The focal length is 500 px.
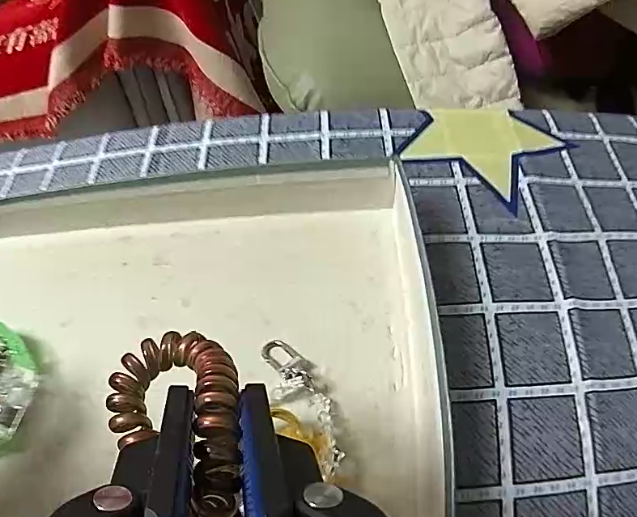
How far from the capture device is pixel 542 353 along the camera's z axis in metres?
0.209

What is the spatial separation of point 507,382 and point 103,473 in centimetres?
17.7

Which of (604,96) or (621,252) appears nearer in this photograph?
(621,252)

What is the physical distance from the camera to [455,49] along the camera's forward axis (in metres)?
0.466

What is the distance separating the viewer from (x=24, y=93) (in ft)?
2.585

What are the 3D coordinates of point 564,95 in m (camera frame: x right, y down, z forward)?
(0.281, -0.178, 0.485)

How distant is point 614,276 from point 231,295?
20.2cm

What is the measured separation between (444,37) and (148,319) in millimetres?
414

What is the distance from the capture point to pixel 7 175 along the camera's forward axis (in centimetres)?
32.2

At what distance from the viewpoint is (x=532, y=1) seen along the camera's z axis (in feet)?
1.335

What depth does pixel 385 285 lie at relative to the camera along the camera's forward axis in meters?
0.237

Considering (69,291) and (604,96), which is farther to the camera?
(604,96)

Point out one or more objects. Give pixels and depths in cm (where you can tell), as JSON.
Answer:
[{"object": "cream tray", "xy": [411, 290], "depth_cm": 22.3}, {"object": "green bangle", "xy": [14, 362]}, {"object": "grey-blue cloth", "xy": [630, 332], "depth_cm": 21.0}]

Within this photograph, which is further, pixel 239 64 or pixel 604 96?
pixel 239 64

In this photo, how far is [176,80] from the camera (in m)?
0.866

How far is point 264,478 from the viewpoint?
8.1 cm

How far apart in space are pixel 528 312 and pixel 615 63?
16.97 inches

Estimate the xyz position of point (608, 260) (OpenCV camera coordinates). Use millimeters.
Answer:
(159, 0, 237)
